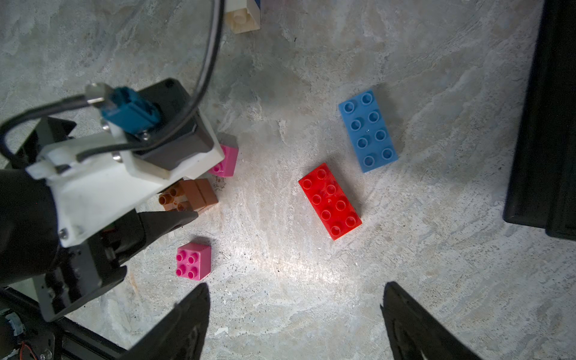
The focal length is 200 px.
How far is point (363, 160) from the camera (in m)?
0.18
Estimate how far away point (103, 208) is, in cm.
11.2
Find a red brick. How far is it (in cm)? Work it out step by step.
Position in the image: (329, 200)
Edges: (315, 210), (344, 192)
Size in pixels = sqrt((344 - 315)**2 + (210 - 192)**2) = 34 px
Actual size ~ 3.1 cm
Distance = focal length * actual size / size in pixels = 200 * 3.1 / 34 = 18.2 cm
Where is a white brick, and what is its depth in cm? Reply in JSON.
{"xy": [243, 16], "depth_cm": 19.7}
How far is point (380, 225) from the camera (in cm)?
19.8
